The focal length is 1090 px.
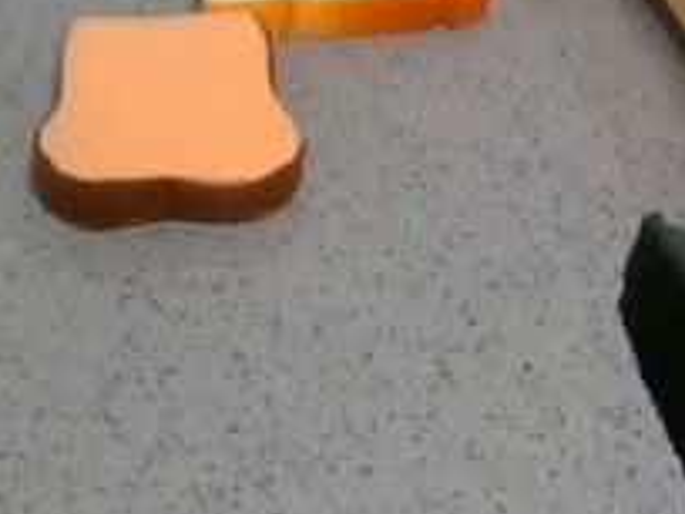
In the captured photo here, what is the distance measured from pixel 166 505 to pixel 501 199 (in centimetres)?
18.1

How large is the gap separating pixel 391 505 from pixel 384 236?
4.52 inches

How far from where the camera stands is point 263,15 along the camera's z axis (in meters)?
0.48

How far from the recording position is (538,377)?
353mm

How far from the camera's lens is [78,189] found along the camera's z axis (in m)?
0.37

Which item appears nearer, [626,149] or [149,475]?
[149,475]

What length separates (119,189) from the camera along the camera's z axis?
1.226 ft

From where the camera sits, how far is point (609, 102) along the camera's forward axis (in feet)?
1.54

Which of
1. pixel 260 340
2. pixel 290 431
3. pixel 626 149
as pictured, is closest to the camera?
pixel 290 431

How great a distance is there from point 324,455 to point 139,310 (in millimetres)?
82

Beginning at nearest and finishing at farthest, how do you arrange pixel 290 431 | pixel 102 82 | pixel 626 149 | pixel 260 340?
pixel 290 431 < pixel 260 340 < pixel 102 82 < pixel 626 149

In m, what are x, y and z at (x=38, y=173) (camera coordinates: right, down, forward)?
(-0.110, -0.031, 0.382)

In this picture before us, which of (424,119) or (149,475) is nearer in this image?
(149,475)

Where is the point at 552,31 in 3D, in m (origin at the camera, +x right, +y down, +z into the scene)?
(0.089, -0.098, 0.506)

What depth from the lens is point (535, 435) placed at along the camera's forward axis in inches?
13.21

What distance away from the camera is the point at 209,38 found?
44.0cm

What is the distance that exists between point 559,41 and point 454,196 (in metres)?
0.12

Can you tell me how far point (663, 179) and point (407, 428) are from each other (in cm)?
16.1

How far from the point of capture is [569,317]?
37.4 centimetres

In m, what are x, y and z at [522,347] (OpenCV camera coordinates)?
(0.055, 0.029, 0.362)

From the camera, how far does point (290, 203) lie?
0.40 m

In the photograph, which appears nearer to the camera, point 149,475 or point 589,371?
point 149,475

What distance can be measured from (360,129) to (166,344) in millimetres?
138
